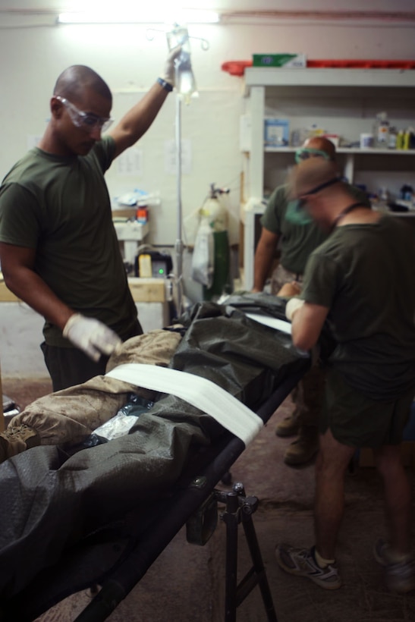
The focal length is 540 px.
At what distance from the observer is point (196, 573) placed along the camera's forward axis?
1979 millimetres

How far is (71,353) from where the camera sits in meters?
1.90

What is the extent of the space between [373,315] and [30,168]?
117 centimetres

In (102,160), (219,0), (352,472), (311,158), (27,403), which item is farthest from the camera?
(219,0)

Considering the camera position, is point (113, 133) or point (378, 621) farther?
point (113, 133)

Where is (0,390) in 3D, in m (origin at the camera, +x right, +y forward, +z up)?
(-0.54, 1.41, -0.21)

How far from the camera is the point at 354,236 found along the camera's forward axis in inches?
60.7

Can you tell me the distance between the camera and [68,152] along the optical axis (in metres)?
1.83

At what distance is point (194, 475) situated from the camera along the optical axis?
3.81ft

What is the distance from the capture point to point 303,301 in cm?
167

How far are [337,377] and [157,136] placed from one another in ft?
10.0

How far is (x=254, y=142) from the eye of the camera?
3367mm

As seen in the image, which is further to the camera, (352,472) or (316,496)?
(352,472)

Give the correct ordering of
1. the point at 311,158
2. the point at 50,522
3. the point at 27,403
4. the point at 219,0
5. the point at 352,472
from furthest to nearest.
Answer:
the point at 219,0
the point at 27,403
the point at 352,472
the point at 311,158
the point at 50,522

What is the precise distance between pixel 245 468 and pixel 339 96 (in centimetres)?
264

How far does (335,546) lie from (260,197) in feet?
7.08

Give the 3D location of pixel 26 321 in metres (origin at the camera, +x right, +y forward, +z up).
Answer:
(-1.18, 3.49, -0.07)

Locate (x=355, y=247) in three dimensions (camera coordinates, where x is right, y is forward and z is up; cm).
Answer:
(42, 153, 18)

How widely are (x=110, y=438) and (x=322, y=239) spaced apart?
170 centimetres

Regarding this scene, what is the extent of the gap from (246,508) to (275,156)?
3.06 meters

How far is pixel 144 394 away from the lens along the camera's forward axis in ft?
4.59

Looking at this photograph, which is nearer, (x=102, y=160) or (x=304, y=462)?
(x=102, y=160)

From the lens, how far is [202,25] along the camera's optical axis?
396cm
